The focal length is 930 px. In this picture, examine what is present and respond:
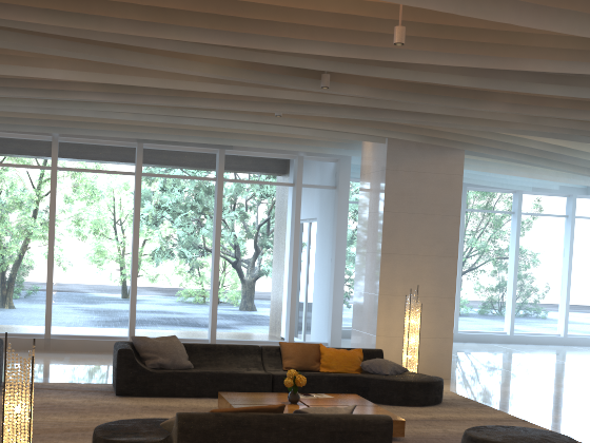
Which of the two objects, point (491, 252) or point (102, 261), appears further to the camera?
point (491, 252)

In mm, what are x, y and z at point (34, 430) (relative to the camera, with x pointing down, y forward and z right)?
(1960, 8610, -2449)

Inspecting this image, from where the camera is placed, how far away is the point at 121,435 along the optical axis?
718 cm

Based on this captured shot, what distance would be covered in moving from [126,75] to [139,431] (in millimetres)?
4239

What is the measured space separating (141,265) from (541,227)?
33.8 ft

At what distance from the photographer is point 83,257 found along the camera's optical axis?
51.3 feet

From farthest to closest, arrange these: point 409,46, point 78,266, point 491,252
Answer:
point 491,252 → point 78,266 → point 409,46

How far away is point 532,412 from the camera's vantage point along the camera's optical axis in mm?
11366

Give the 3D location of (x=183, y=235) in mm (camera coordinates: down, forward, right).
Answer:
(249, 16026, -1905)

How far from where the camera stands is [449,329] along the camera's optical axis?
1430cm

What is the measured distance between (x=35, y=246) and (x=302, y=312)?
4.72 meters

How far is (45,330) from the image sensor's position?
1522 cm

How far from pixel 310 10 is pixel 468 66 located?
6.75ft

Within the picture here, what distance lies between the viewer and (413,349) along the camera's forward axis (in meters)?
13.0

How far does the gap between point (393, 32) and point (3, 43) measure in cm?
347

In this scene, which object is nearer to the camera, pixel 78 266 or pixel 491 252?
pixel 78 266

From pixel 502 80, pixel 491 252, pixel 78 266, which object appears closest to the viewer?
pixel 502 80

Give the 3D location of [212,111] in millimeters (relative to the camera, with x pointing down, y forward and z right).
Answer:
(-1425, 12340, -1080)

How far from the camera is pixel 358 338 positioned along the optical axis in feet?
48.7

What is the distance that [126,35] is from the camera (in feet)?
26.6

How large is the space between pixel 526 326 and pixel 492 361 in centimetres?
479

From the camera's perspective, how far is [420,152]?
561 inches

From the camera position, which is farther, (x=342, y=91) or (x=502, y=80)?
(x=342, y=91)
